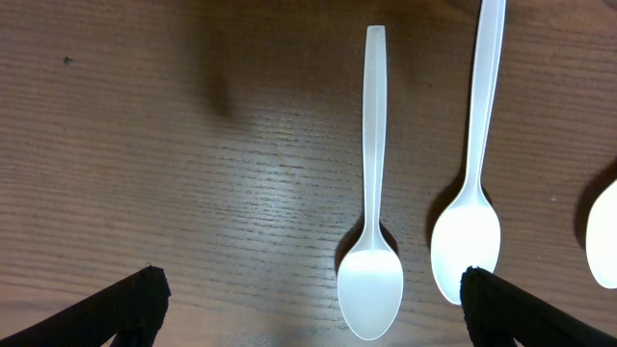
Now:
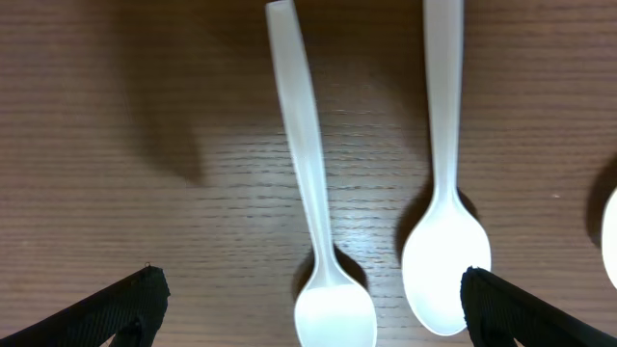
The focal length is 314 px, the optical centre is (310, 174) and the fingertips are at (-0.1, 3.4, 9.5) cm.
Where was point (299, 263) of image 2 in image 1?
[346, 231]
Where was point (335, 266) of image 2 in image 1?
[379, 236]
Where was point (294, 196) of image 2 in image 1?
[354, 172]
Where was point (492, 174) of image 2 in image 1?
[507, 175]
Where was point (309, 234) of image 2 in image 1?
[363, 208]
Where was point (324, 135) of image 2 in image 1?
[388, 128]
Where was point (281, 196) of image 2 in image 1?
[342, 171]
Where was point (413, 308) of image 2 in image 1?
[434, 279]
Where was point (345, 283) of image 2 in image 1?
[386, 250]
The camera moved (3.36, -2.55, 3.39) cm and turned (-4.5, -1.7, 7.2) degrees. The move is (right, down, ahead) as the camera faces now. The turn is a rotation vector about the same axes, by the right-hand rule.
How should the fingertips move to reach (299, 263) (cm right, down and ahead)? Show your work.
Same point in image 1: (346, 231)
Lens distortion: small
Corrected for the turn = (346, 231) rotated by (4.5, 1.7, -7.2) degrees = (360, 201)
Disparity in y = 201 - 263 = -62 px
Pixels from centre = 201 - 174 = 27 px
Depth = (focal length · move down - pixels from centre · move ahead) / disparity = (314 · (-2.55) - 27 · 3.39) / (-62) = (-800.7 - 91.53) / (-62) = -892.23 / (-62) = 14.4 cm
Right of the camera = (x - centre x) · depth / focal length = (299 - 310) · 14.4 / 314 = -0.5 cm
Down from the camera = (y - centre y) · depth / focal length = (263 - 174) · 14.4 / 314 = 4.1 cm
Offset = (right, down, depth) - fingertips = (-0.5, 4.1, 14.4) - (-0.1, 3.4, 9.5) = (-0.4, 0.7, 4.9) cm
Would the fingertips close on that exact spot? no
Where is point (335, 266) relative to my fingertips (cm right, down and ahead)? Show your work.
Same point in image 1: (379, 236)
Lens distortion: small
Corrected for the turn = (379, 236) rotated by (4.5, 1.7, -7.2) degrees = (394, 202)
Disparity in y = 202 - 266 = -64 px
Pixels from centre = 202 - 174 = 28 px
Depth = (focal length · move down - pixels from centre · move ahead) / disparity = (314 · (-2.55) - 28 · 3.39) / (-64) = (-800.7 - 94.92) / (-64) = -895.62 / (-64) = 14.0 cm
Right of the camera = (x - centre x) · depth / focal length = (335 - 310) · 14.0 / 314 = 1.1 cm
Down from the camera = (y - centre y) · depth / focal length = (266 - 174) · 14.0 / 314 = 4.1 cm
Offset = (right, down, depth) - fingertips = (1.1, 4.1, 14.0) - (-0.1, 3.4, 9.5) = (1.2, 0.7, 4.5) cm
Would the fingertips close on that exact spot? no
